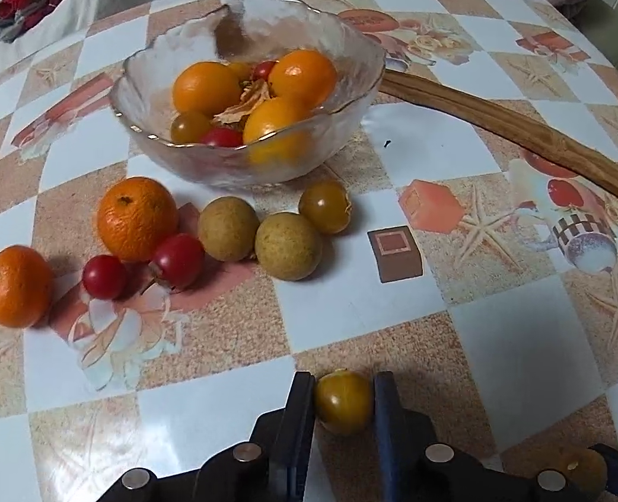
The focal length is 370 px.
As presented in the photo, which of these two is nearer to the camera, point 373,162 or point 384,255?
point 384,255

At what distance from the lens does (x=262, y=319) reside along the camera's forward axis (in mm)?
142

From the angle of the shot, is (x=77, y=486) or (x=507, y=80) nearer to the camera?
(x=77, y=486)

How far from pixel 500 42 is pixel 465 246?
226 millimetres

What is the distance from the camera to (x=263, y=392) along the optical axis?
128 millimetres

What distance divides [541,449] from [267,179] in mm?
163

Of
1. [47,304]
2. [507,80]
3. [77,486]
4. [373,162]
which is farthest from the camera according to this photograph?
[507,80]

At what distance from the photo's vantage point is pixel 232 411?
12.4 cm

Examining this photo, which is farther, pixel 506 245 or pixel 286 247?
pixel 506 245

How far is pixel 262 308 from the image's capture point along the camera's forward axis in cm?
14.4

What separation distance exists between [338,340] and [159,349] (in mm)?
73

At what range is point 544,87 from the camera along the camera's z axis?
0.731 feet

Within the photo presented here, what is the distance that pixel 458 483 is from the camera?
0.196ft

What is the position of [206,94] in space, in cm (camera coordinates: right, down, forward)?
(-5.2, -7.9, 16.8)

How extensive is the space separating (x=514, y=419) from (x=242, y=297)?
122 mm

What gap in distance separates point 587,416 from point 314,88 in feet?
0.66

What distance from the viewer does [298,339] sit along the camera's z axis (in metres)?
0.14

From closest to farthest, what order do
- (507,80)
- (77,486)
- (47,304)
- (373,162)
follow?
(77,486), (47,304), (373,162), (507,80)

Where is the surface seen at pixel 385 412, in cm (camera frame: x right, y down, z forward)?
(2.1, 4.4, 9.2)

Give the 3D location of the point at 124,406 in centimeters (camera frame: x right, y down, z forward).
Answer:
(-7.6, 6.0, 12.5)

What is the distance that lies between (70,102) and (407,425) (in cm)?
29.6

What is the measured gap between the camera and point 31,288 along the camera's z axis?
5.01 inches

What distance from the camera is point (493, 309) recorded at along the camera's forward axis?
141mm
